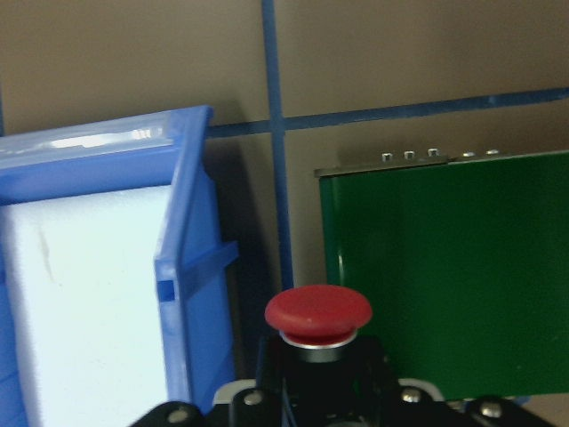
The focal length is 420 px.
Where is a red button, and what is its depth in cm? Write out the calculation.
Position in the image: (315, 315)
Opposite edges: (265, 315), (371, 315)
Size in pixels = 371 - 265 = 106 px
Physical size ≈ 3.8 cm
Depth = focal length × physical size / size in pixels = 420 × 3.8 / 106 = 15.1 cm
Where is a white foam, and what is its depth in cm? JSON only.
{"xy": [80, 253], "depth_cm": 33.7}
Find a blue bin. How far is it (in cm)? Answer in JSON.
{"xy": [148, 150], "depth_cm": 28.3}
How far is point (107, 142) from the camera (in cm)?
28.4
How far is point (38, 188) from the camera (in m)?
0.322
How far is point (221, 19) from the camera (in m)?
0.337
